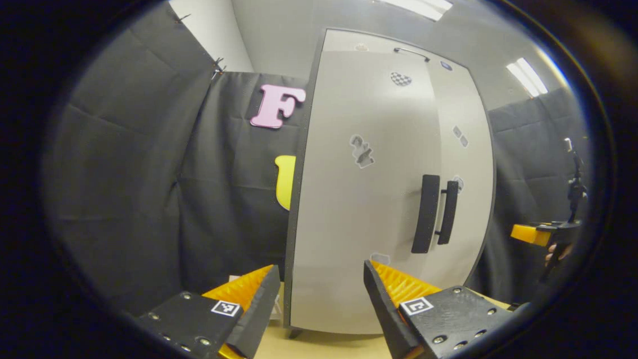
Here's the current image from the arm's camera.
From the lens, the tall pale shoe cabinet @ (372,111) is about 32.3 cm away.
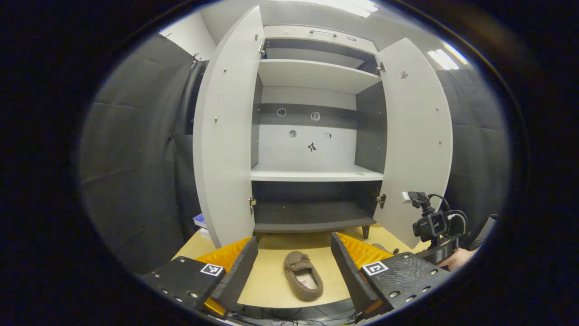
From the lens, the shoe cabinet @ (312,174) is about 45.5 cm away.
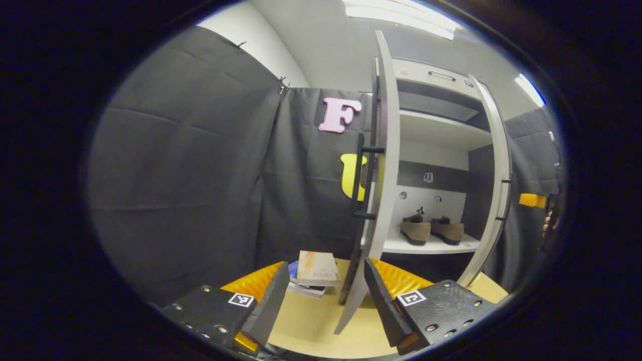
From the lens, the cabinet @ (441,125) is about 38.5 cm away.
